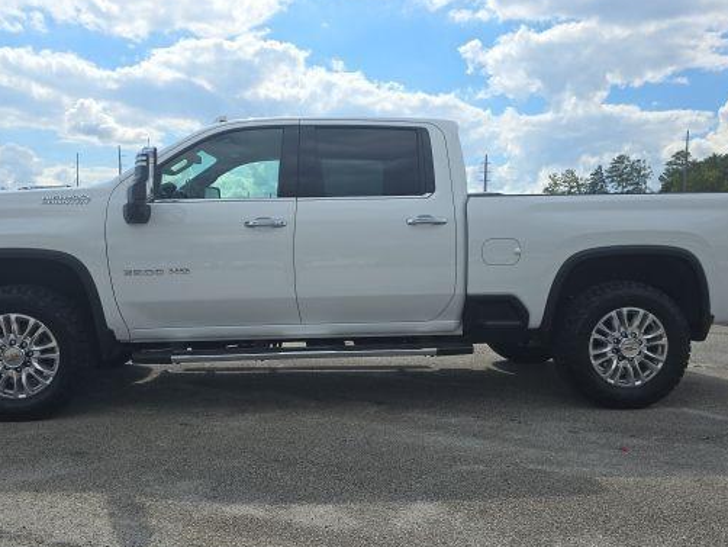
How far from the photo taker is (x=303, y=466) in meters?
4.07

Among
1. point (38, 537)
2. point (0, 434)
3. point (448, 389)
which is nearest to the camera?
point (38, 537)

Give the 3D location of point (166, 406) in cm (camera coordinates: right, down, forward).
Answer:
(-150, 101, 542)

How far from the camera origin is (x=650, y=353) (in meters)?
5.31

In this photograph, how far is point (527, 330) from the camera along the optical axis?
210 inches

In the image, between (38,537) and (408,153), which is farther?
(408,153)

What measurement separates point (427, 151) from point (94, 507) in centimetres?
332

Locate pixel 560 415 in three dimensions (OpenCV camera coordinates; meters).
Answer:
(1.42, 1.03, 5.23)

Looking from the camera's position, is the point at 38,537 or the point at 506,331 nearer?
the point at 38,537

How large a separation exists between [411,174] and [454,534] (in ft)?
9.36

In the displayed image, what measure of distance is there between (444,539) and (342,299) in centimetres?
229

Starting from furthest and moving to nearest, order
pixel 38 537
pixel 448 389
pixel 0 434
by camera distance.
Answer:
pixel 448 389, pixel 0 434, pixel 38 537

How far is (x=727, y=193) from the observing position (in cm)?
538

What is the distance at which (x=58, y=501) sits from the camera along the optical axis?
11.7 ft

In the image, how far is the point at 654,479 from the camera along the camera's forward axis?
3.91 metres

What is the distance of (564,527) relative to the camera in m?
3.28

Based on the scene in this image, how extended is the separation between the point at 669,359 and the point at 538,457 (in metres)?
1.63

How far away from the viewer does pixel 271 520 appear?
11.0 feet

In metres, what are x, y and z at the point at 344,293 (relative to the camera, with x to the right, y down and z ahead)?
(-0.14, 0.15, 5.14)

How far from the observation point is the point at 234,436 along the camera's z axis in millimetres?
4638

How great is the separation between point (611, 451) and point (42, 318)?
3.83 metres

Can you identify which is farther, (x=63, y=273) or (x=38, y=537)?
(x=63, y=273)

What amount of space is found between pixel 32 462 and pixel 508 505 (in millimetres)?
2707
